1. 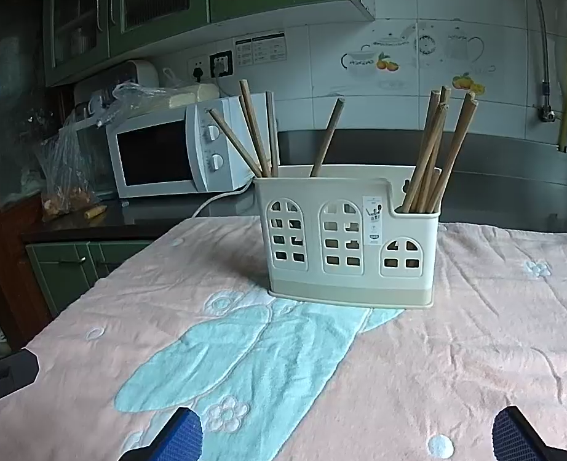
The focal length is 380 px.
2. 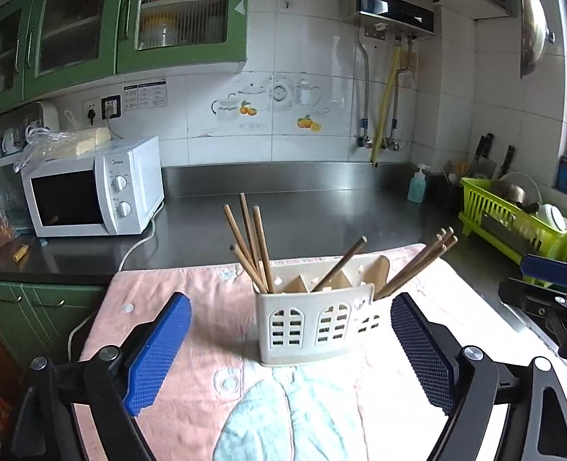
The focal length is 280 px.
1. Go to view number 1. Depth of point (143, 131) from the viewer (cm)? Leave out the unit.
100.5
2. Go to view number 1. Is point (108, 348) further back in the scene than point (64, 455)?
Yep.
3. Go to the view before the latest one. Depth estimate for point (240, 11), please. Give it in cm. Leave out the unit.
82.7
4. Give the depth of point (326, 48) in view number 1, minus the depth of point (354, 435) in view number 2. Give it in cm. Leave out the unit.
82.1
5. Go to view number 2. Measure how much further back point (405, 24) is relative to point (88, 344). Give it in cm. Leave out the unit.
37.5
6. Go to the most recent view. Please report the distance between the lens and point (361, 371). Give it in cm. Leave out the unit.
36.2
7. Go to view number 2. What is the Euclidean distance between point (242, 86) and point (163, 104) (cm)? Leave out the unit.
30.3
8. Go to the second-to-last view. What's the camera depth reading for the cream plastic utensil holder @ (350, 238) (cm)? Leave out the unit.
38.2
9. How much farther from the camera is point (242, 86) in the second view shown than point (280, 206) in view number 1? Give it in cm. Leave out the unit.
52.5
